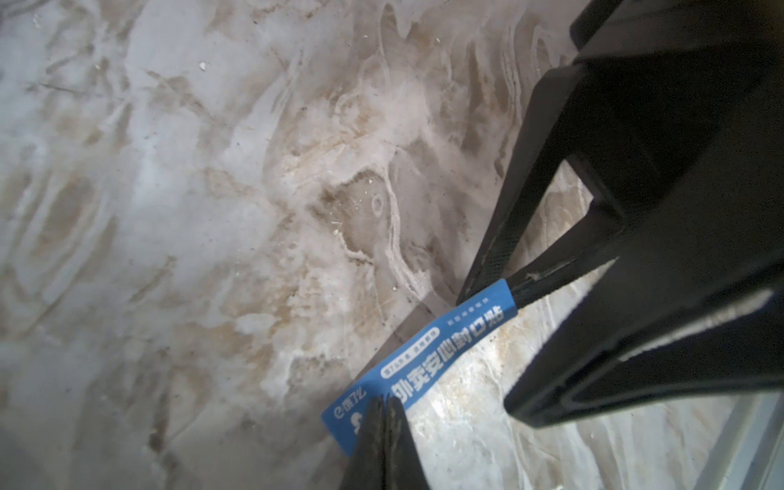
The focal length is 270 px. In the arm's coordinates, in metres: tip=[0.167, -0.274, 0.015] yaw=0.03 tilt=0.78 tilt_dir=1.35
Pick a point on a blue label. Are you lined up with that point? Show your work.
Blue label: pixel (428, 364)
Where the gripper would land if it went straight down: (382, 405)
Offset right in the picture ~ 0.013 m
Offset up in the picture ~ 0.014 m
Picture right, in the arm's axes = (cos(yaw), sin(yaw)) = (cos(0.03), sin(0.03)) = (1.000, 0.030)
Picture up, in the arm's axes = (-sin(yaw), cos(yaw)) = (-0.030, 1.000)
Move = offset right * picture right + offset up * picture up = 0.013 * (1.000, 0.030) + 0.014 * (-0.030, 1.000) = (0.013, 0.014) m
Goal = tip + move = (0.167, -0.274) + (0.013, 0.014) = (0.180, -0.260) m
Length of the move = sqrt(0.013**2 + 0.014**2) = 0.019 m
Lined up (within 0.02 m)? 0.019 < 0.02, so yes
